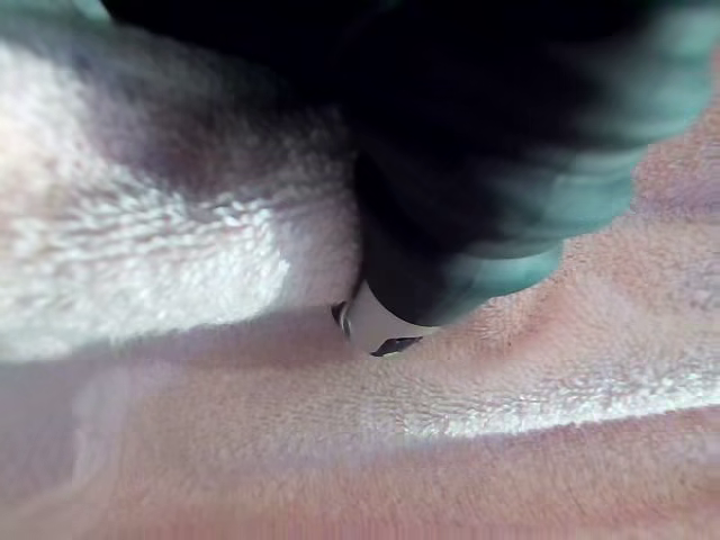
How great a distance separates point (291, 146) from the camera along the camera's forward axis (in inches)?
3.11

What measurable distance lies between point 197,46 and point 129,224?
40 mm

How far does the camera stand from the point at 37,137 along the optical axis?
0.206 ft

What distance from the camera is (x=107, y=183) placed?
7.3 cm

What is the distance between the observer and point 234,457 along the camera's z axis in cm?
12.8

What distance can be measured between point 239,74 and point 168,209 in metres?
0.034

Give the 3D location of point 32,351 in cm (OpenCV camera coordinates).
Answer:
(-8.2, 1.8, 8.2)

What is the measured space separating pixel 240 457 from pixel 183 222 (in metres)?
0.094

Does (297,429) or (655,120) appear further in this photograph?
(297,429)

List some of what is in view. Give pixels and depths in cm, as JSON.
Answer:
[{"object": "towel", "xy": [169, 428], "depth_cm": 13.2}]

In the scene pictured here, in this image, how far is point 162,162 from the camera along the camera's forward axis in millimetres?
76

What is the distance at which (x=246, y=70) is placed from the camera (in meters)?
0.075

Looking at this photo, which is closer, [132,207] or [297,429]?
[132,207]

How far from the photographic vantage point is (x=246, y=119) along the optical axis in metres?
0.079

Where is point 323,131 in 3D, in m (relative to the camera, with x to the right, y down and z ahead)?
(-0.011, -0.035, 0.079)

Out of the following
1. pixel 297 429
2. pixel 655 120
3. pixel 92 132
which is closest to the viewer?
pixel 655 120

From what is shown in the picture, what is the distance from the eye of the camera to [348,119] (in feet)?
0.238
